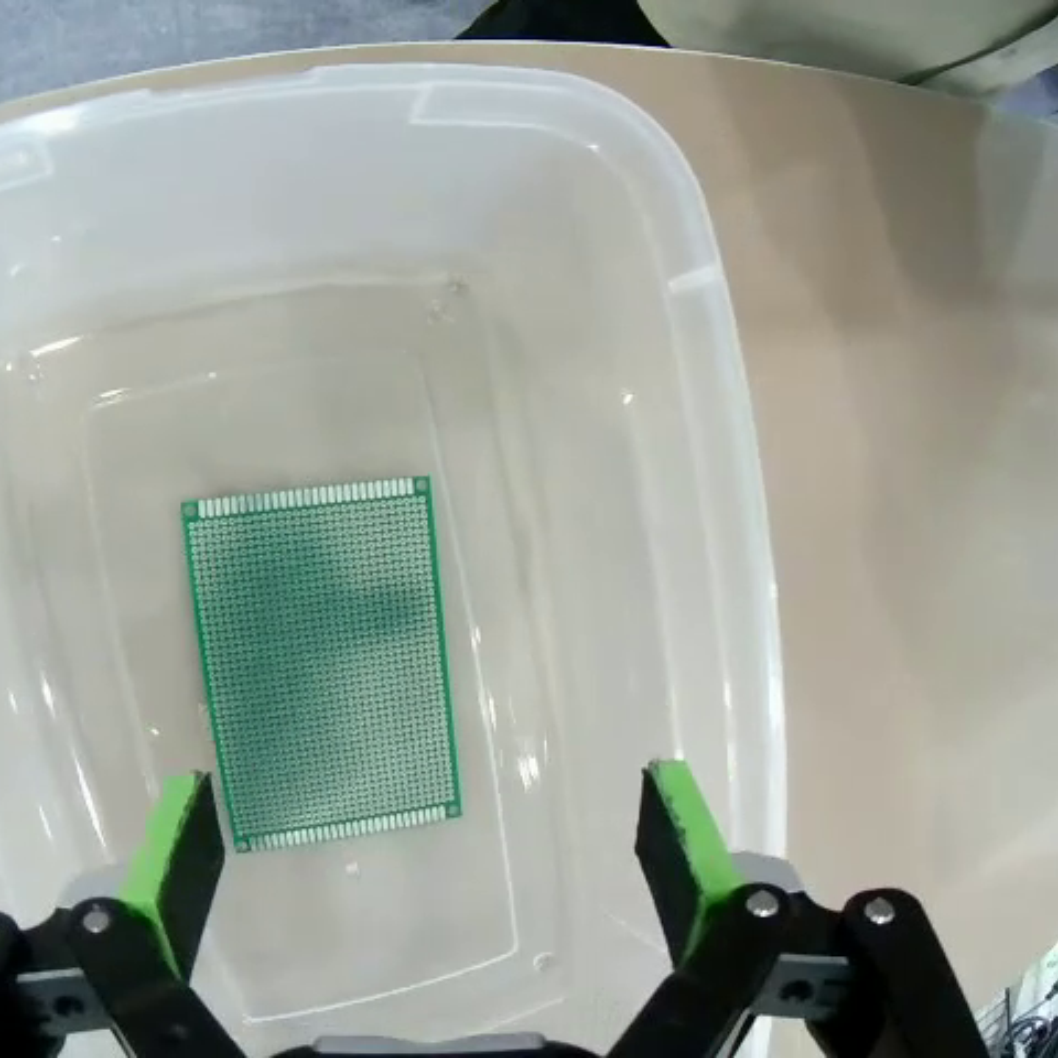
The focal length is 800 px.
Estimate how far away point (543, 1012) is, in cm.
28.3
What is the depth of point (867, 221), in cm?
30.1
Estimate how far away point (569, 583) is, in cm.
27.5
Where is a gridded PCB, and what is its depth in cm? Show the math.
Location: (318, 594)
Endpoints: (205, 678), (444, 650)
Size in the image = sqrt((444 - 205)^2 + (678 - 650)^2) = 241 px
Actual size ≈ 7.8 cm
Distance = focal length * actual size / size in the image = 800 * 7.8 / 241 = 25.9 cm
